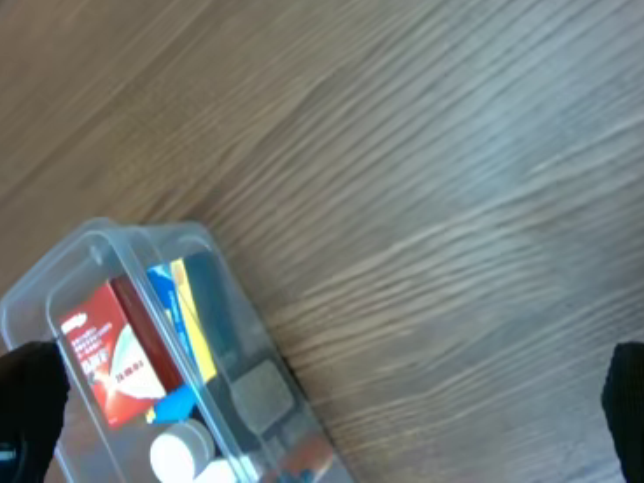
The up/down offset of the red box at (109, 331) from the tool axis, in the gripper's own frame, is 19.4 cm down.
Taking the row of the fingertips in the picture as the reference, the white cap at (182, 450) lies below it.
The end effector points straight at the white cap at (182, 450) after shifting 8.2 cm to the left and 20.6 cm down.
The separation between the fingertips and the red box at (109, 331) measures 34.0 cm.
